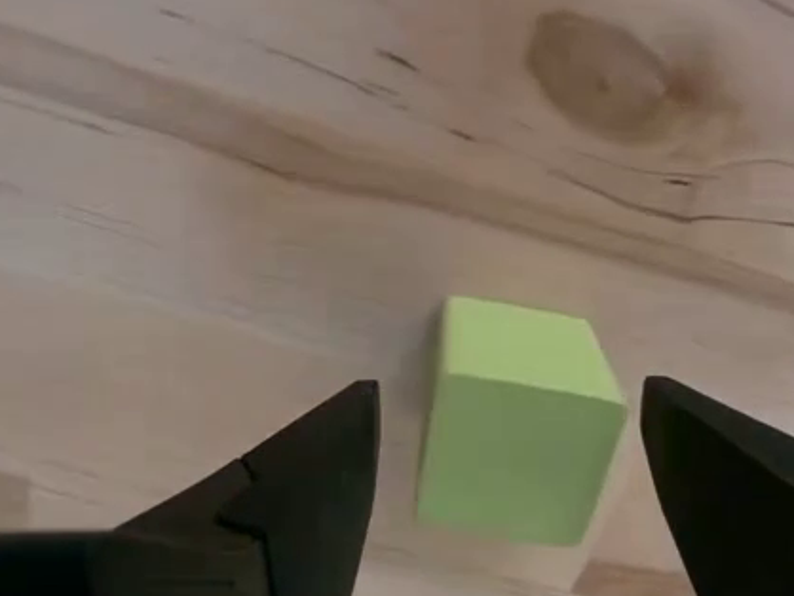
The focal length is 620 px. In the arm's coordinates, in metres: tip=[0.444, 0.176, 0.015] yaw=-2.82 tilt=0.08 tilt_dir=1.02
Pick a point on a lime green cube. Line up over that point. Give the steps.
Lime green cube: at (519, 416)
Where the gripper would land: (519, 401)
Offset right in the image ≈ -0.001 m
Offset up in the image ≈ 0.008 m, after correcting for the viewing angle (in raw pixels, the point is below the landing spot)
Image right, in the arm's axes = (cos(yaw), sin(yaw)) = (cos(-2.82), sin(-2.82)) = (-0.949, -0.316)
Image up, in the arm's axes = (-sin(yaw), cos(yaw)) = (0.316, -0.949)
Move = offset right × image right + offset up × image up = -0.001 × (-0.949, -0.316) + 0.008 × (0.316, -0.949) = (0.003, -0.007) m
Target = tip + move = (0.444, 0.176) + (0.003, -0.007) = (0.447, 0.169) m
Length of the move = √(0.003² + (-0.007)²) = 0.008 m
Lined up already (within 0.02 m)? 0.008 < 0.02, so yes
